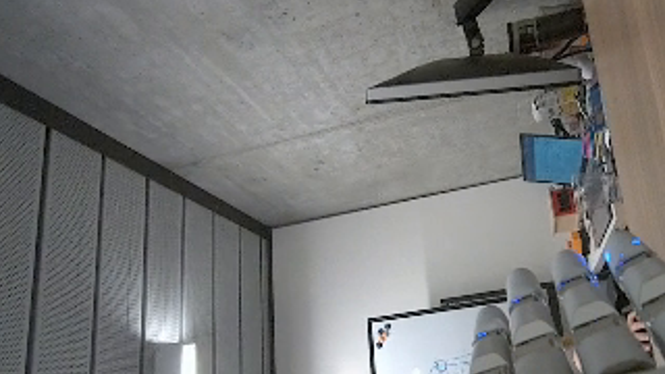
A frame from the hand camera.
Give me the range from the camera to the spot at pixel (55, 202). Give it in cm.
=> 171.0 cm, roughly.
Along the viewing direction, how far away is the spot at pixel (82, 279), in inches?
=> Around 67.0 in.
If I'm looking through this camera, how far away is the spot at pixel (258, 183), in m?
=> Roughly 2.313 m from the viewpoint.
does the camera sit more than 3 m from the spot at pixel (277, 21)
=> nope
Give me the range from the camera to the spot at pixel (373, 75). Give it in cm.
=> It's about 168.3 cm away.
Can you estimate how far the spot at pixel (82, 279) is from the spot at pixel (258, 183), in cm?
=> Just about 83.8 cm.
